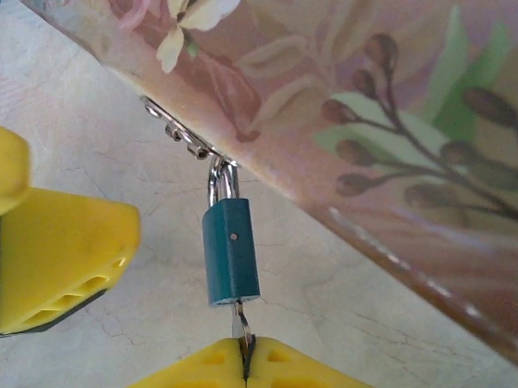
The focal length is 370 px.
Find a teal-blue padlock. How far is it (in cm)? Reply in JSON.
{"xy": [228, 241], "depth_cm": 8.9}
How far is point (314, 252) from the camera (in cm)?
14.0
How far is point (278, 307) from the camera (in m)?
0.145
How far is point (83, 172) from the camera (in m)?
0.265
